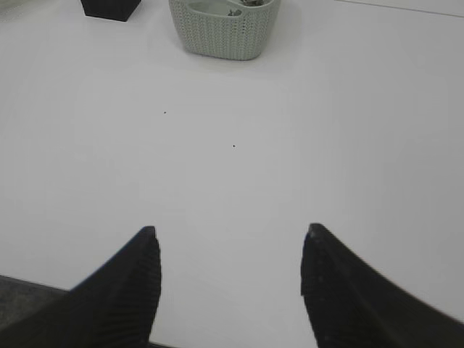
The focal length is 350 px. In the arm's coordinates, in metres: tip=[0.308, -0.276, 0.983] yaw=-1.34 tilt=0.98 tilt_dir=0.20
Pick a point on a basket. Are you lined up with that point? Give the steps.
Basket: at (221, 33)
Going straight down, the gripper lands at: (215, 323)
Offset right in the image: about 0.005 m
Offset up in the image: about 0.355 m
Image right, in the arm's axes = (cos(yaw), sin(yaw)) = (cos(-1.34), sin(-1.34)) = (0.229, -0.973)
Image up, in the arm's axes = (-sin(yaw), cos(yaw)) = (0.973, 0.229)
Move = offset right * image right + offset up * image up = 0.005 * (0.229, -0.973) + 0.355 * (0.973, 0.229) = (0.347, 0.076) m
Target = tip + move = (0.308, -0.276) + (0.347, 0.076) = (0.655, -0.200) m
Distance to move = sqrt(0.347^2 + 0.076^2) = 0.355 m
Lined up (within 0.02 m)? 0.355 >= 0.02, so no
